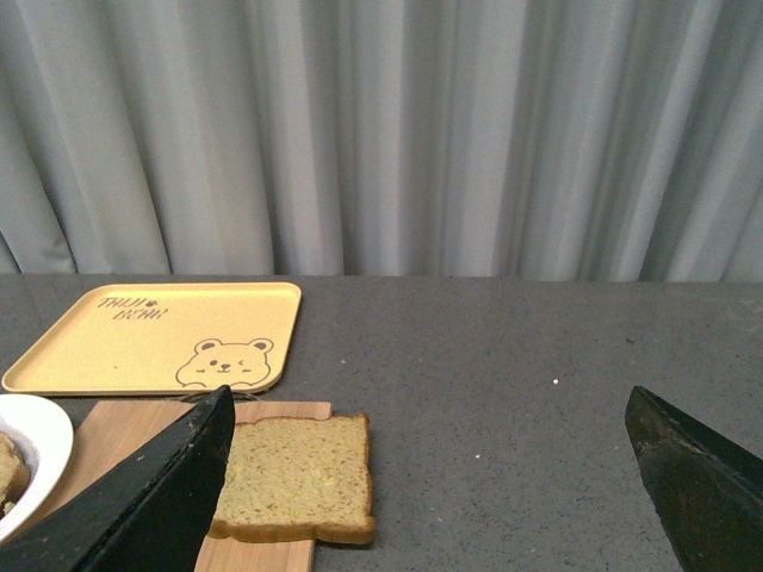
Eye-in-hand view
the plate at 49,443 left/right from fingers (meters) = left: 0.299
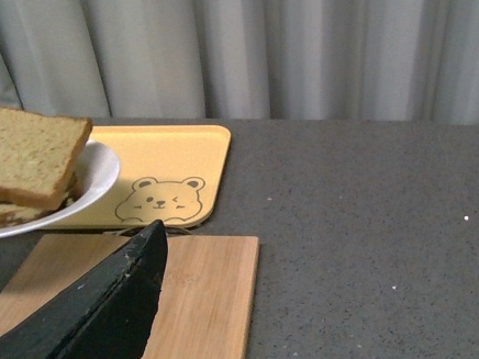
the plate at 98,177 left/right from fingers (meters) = left: 0.214
